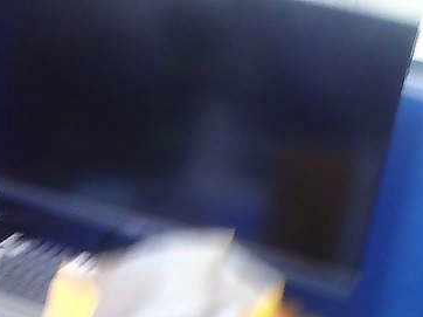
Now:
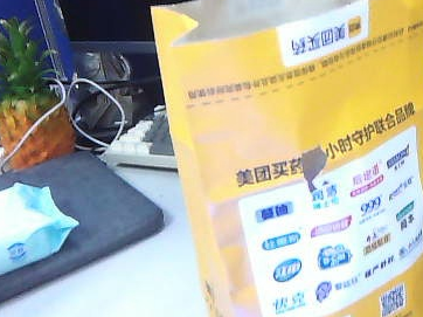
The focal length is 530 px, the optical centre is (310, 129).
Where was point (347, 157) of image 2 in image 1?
out of view
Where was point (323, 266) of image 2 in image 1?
out of view
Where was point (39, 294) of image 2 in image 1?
out of view
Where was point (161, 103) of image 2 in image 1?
[17, 233]
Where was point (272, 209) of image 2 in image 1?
out of view
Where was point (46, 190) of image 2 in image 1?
out of view
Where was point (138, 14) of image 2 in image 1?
[26, 159]
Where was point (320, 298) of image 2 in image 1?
out of view
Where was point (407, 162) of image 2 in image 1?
out of view
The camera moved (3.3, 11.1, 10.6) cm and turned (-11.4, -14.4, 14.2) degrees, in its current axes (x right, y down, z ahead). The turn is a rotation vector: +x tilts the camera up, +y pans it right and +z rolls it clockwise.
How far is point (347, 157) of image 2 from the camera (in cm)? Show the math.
In image 1: out of view, so can't triangulate
Estimated depth: about 27.0 cm
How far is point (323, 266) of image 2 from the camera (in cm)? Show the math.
In image 1: out of view, so can't triangulate
Estimated depth: about 28.6 cm
